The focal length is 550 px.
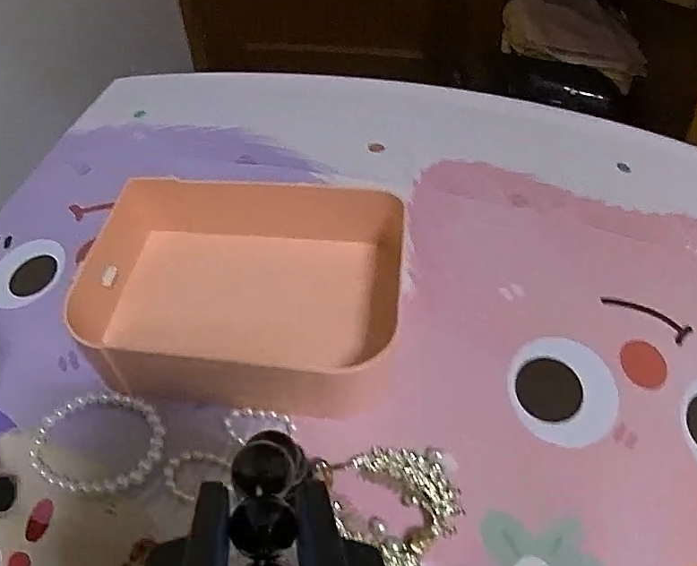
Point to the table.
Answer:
(572, 239)

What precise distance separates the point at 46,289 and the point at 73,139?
0.642ft

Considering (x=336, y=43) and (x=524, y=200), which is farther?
(x=336, y=43)

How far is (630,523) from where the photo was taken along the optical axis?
0.230m

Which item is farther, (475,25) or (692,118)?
(475,25)

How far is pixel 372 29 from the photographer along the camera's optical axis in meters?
1.450

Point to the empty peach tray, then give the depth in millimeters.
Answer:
(241, 288), 326 millimeters

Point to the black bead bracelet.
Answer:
[267, 548]

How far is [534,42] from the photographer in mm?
1002

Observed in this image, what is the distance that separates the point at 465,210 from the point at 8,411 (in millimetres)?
322

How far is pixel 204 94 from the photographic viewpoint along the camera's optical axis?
1.601 ft

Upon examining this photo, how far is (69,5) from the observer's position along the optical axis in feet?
3.252

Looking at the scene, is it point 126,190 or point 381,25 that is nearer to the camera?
point 126,190

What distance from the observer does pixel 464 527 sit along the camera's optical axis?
0.764 feet

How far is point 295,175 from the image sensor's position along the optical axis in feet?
1.313

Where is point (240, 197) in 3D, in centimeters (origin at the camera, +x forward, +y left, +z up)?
(32.9, 6.5, 5.3)

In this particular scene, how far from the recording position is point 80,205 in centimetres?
38.9

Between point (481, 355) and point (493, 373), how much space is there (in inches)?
0.49

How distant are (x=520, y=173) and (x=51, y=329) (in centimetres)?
35.1

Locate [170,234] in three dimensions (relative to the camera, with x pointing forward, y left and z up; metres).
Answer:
(0.358, 0.119, 0.035)
